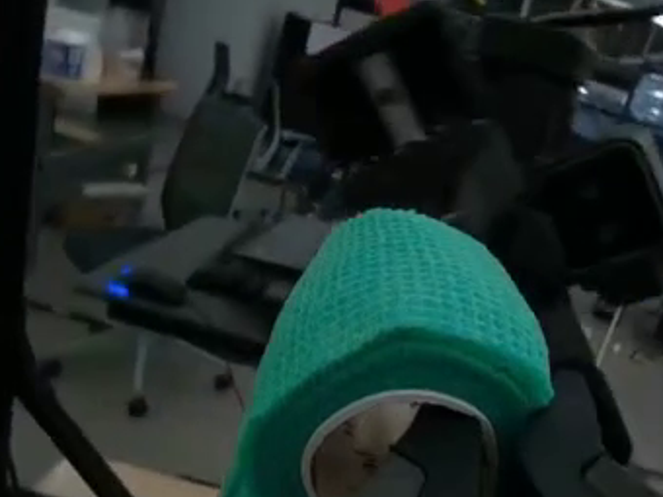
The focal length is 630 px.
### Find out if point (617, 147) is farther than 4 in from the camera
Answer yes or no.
Yes.

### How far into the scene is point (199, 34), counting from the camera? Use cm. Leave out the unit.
496.7

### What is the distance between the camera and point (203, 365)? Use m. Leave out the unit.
2.654

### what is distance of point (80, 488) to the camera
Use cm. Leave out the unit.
82.6

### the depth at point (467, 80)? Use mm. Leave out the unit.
230

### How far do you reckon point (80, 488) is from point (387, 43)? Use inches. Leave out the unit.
30.9

